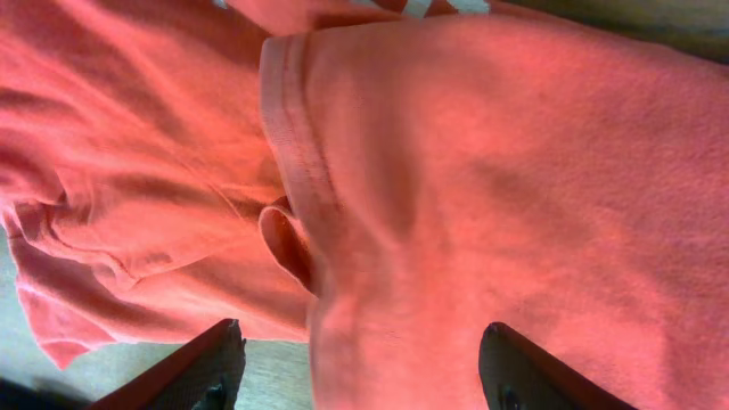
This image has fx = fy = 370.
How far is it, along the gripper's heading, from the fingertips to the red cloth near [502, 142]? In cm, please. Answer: 5.8 cm in the pointing direction.
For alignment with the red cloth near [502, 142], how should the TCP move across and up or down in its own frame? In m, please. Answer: The gripper should go 0.050 m right and 0.036 m up.
